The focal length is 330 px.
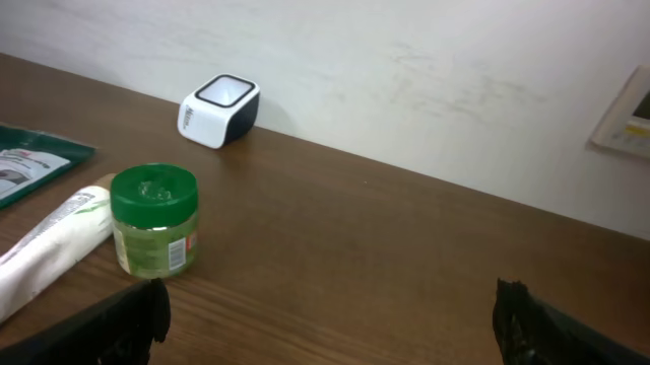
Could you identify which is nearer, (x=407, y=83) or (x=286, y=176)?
(x=286, y=176)

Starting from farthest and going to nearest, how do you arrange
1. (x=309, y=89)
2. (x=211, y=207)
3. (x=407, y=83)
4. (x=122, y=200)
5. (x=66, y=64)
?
1. (x=66, y=64)
2. (x=309, y=89)
3. (x=407, y=83)
4. (x=211, y=207)
5. (x=122, y=200)

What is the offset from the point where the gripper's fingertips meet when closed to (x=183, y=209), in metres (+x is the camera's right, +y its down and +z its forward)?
(-0.112, -0.012, 0.171)

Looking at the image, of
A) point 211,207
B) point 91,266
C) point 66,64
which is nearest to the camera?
point 91,266

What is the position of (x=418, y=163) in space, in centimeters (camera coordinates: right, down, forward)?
(18.1, -3.3, 61.6)

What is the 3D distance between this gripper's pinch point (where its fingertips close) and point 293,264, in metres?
0.26

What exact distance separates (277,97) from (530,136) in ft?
1.46

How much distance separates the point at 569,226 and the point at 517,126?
0.673 ft

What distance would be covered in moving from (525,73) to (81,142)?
2.190 feet

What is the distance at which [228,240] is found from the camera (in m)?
0.35

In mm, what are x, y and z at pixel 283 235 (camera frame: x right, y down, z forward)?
(-44, 63, 382)

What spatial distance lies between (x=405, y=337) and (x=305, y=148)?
0.38 metres

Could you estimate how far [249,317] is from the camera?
0.915ft

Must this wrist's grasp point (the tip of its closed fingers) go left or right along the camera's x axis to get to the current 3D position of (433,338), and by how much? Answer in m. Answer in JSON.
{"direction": "right", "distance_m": 0.103}

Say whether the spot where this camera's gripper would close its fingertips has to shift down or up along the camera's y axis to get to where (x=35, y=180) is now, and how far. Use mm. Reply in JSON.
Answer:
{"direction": "up", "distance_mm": 35}

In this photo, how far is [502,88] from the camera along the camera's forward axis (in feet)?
1.73

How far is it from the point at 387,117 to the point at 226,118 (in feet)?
0.91

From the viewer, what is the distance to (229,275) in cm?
31.3

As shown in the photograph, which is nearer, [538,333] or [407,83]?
[538,333]

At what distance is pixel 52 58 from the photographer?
0.67 m

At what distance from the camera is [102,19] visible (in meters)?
0.61

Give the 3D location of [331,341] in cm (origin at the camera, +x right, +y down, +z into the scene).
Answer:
(0.8, 13.5, 27.7)

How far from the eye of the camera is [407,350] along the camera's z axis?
0.939 ft

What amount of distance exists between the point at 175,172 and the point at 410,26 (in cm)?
42.3

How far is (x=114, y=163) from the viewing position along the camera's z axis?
0.43 metres

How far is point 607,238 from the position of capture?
566mm

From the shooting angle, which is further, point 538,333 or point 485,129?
point 485,129
